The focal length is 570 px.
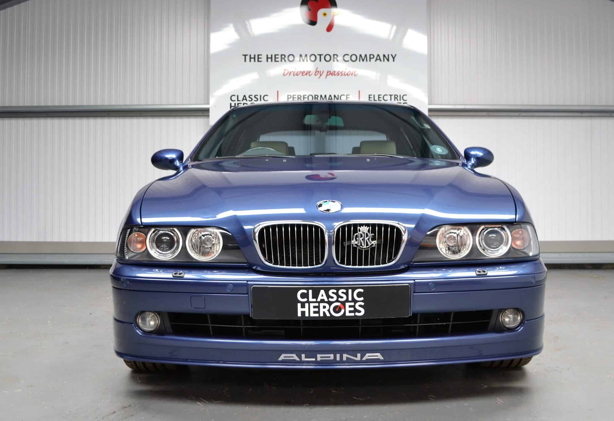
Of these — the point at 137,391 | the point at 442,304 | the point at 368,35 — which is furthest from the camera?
the point at 368,35

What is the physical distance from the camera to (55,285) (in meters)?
5.78

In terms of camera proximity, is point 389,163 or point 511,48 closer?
point 389,163

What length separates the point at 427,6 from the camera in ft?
23.2

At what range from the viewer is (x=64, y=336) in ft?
11.6

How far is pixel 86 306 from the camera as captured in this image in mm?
4555

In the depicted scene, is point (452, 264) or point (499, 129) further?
point (499, 129)

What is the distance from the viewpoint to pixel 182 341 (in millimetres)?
2059

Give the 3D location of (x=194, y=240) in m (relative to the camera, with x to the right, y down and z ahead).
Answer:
(-0.41, 0.11, 2.10)

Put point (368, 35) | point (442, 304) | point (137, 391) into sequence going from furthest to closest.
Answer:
point (368, 35), point (137, 391), point (442, 304)

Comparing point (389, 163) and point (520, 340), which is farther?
point (389, 163)

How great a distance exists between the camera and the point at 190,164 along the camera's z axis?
9.61 ft

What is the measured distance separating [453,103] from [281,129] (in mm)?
4350

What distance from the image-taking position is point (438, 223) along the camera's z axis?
6.71 feet

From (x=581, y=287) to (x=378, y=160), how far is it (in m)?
3.58

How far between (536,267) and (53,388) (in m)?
2.08

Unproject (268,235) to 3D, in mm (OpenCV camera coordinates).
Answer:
(-138, 88, 2046)

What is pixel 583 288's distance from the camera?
17.4ft

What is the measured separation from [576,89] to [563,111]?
0.35m

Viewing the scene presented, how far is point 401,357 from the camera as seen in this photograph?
6.49 feet

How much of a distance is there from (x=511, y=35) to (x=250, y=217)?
6191 millimetres

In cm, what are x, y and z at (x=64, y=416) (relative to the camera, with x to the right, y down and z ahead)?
(-91, 77, 222)

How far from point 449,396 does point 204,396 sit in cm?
98
